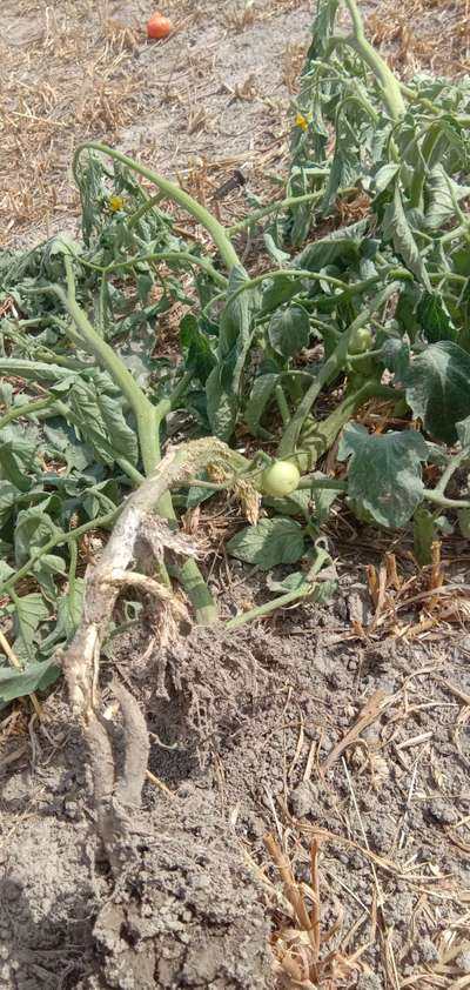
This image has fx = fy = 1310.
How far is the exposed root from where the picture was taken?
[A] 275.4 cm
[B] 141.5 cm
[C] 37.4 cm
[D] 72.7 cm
[D]
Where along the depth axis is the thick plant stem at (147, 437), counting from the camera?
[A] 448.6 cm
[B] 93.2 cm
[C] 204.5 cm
[B]
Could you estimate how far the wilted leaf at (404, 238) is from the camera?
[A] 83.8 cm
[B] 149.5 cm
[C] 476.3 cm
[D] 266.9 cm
[A]
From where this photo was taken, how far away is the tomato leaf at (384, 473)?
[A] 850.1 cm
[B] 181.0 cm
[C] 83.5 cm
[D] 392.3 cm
[C]
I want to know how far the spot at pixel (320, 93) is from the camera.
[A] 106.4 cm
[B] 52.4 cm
[A]
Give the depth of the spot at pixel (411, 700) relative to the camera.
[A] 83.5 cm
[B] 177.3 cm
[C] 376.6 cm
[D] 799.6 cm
[A]
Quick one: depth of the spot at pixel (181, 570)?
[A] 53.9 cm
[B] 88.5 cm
[B]
